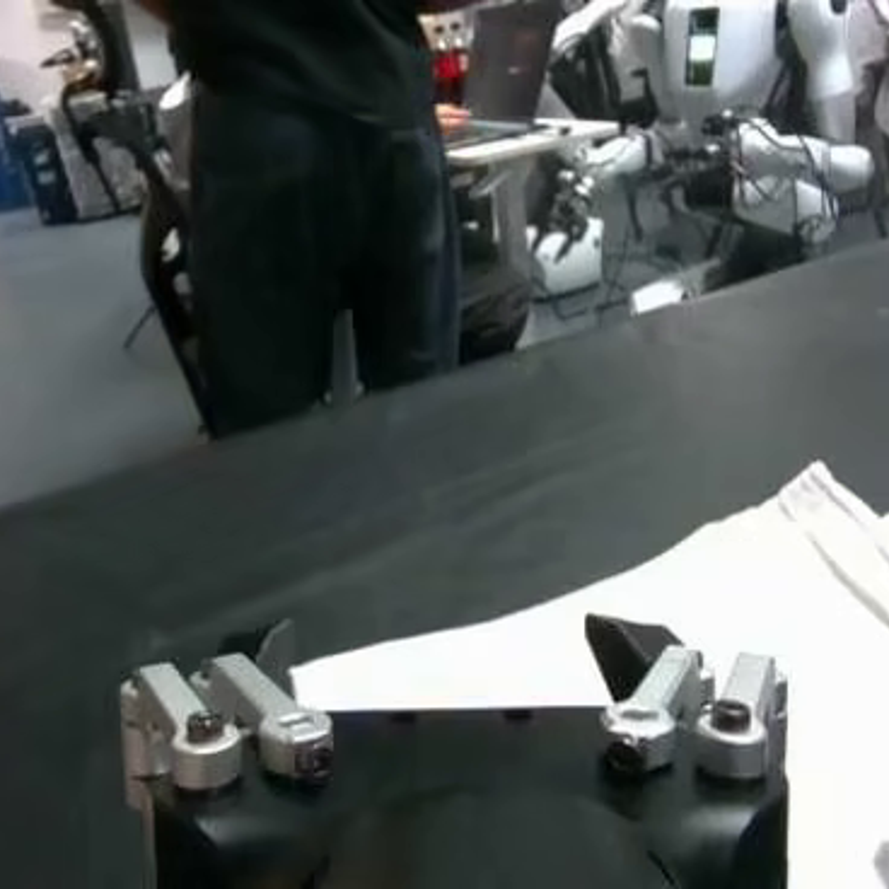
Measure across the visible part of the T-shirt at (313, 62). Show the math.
Real span ≈ 31.3 cm
Edge pixels: (187, 62), (431, 62)
Apparent span = 431 - 187 = 244 px
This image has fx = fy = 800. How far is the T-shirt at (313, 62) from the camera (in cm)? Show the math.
Distance from the camera = focal length × real span / apparent span = 800 × 31.3 / 244 = 102.6 cm
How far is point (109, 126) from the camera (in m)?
1.388
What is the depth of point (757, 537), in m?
0.389
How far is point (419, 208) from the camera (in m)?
1.088
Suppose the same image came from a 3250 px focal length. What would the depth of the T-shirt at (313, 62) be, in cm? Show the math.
Distance from the camera = focal length × real span / apparent span = 3250 × 31.3 / 244 = 416.9 cm
